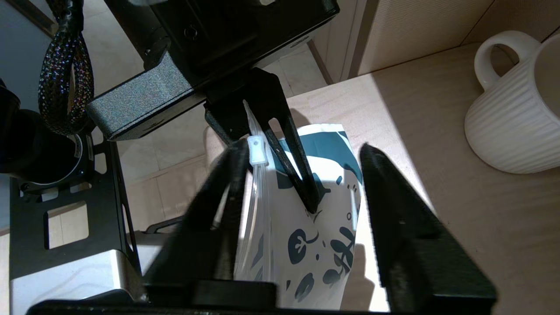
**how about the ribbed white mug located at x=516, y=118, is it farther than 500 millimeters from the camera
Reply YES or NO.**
NO

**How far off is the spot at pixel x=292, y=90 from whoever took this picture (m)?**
1.302 meters

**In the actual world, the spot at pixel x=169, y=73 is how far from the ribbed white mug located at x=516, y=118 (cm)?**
25.3 centimeters

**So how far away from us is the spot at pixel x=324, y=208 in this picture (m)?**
0.153 meters

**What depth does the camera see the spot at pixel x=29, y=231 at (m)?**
0.392 meters

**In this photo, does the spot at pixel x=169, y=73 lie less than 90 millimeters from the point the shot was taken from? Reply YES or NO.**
NO

